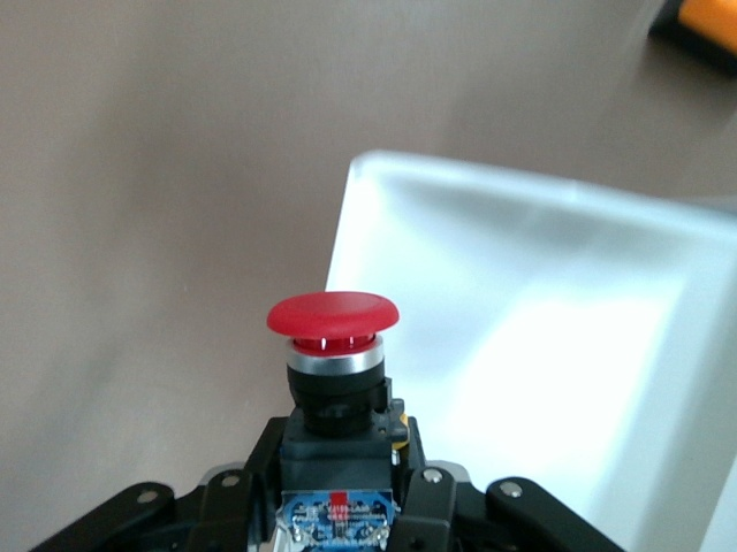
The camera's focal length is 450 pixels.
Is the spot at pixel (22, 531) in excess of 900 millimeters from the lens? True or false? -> False.
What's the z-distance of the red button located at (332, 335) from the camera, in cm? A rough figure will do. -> About 12 centimeters.
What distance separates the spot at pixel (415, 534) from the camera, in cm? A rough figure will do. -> About 9 centimeters.
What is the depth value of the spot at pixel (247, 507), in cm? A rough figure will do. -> About 10 centimeters.
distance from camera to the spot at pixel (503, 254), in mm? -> About 300 millimeters.
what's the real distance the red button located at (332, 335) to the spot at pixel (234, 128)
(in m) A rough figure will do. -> About 0.26 meters.
